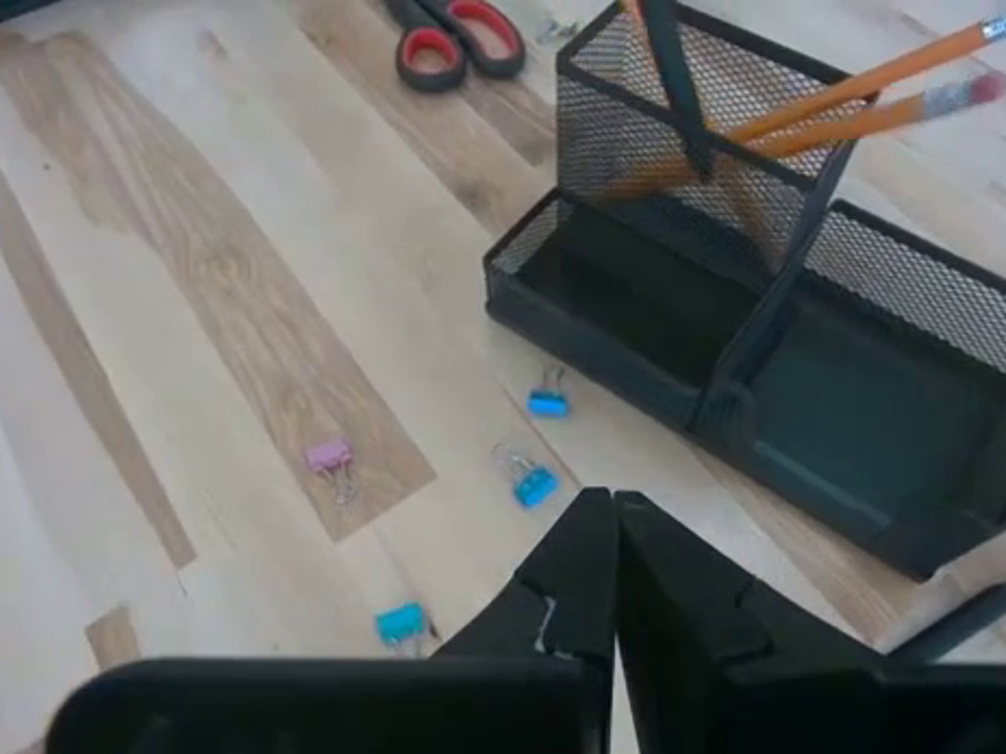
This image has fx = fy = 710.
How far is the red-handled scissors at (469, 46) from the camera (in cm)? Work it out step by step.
Real span ≈ 7.0 cm
Edges: (398, 46), (522, 46)
Span in pixels = 522 - 398 = 124 px
Depth = focal length × real span / span in pixels = 710 × 7.0 / 124 = 40.1 cm
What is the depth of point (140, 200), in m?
0.349
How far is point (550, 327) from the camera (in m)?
0.294
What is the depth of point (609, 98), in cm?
26.1
